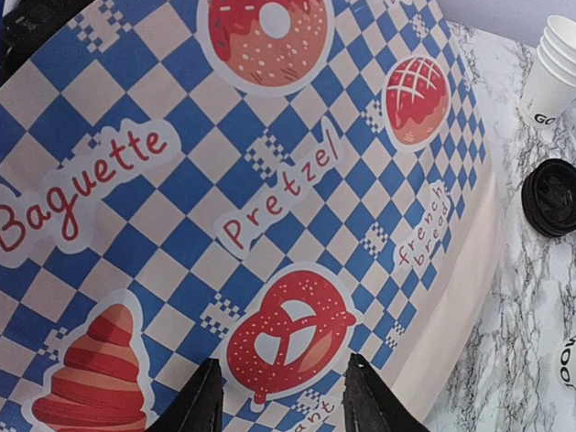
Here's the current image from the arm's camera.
**Question:** Of the two, the loose black lid at (555, 198) and pixel (124, 95), which one is farther back?
**Answer:** The loose black lid at (555, 198) lies farther out.

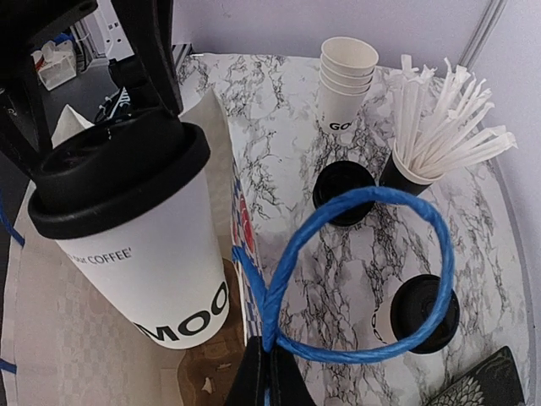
**Question:** Of the two, the held coffee cup at (139, 255) and pixel (494, 227), which one is farther back?
**Answer:** Pixel (494, 227) lies farther out.

